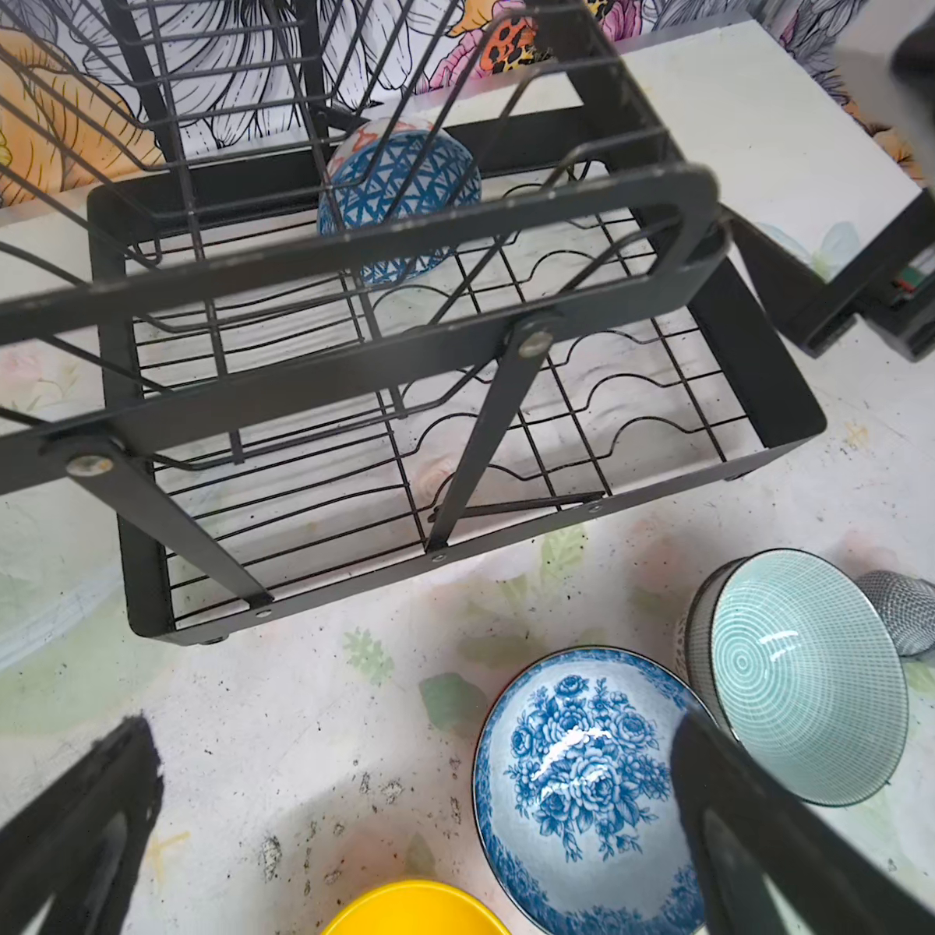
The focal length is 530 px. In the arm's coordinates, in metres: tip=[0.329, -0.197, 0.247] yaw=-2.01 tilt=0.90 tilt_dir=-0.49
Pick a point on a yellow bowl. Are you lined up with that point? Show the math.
Yellow bowl: at (428, 904)
Spot straight below the gripper: (386, 723)
Gap right in the image ≈ 0.019 m
Gap up in the image ≈ -0.067 m
Image right, in the arm's axes = (cos(yaw), sin(yaw)) = (cos(-2.01), sin(-2.01)) = (-0.425, -0.905)
Image up, in the arm's axes = (-sin(yaw), cos(yaw)) = (0.905, -0.425)
Move = gap right × image right + gap up × image up = 0.019 × (-0.425, -0.905) + (-0.067) × (0.905, -0.425) = (-0.069, 0.011) m
Target = tip + move = (0.329, -0.197) + (-0.069, 0.011) = (0.260, -0.186) m
Distance to move = √((-0.069)² + 0.011²) = 0.070 m
Lined up (within 0.02 m)? 0.070 ≥ 0.02, so no
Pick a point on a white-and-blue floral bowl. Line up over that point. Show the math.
White-and-blue floral bowl: at (573, 793)
Spot straight below the gripper: (386, 723)
Gap right in the image ≈ 0.099 m
Gap up in the image ≈ -0.031 m
Image right, in the arm's axes = (cos(yaw), sin(yaw)) = (cos(-2.01), sin(-2.01)) = (-0.425, -0.905)
Image up, in the arm's axes = (-sin(yaw), cos(yaw)) = (0.905, -0.425)
Move = gap right × image right + gap up × image up = 0.099 × (-0.425, -0.905) + (-0.031) × (0.905, -0.425) = (-0.070, -0.076) m
Target = tip + move = (0.329, -0.197) + (-0.070, -0.076) = (0.259, -0.273) m
Distance to move = √((-0.070)² + (-0.076)²) = 0.103 m
Lined up to begin with (within 0.02 m)? 0.103 ≥ 0.02, so no
